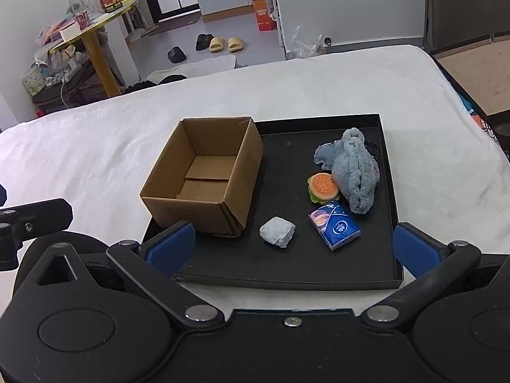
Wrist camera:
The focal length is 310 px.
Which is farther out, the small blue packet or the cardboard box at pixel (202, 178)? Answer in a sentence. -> Given the small blue packet and the cardboard box at pixel (202, 178), the farther one from the lens is the cardboard box.
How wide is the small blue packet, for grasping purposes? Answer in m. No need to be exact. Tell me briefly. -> The small blue packet is roughly 0.05 meters across.
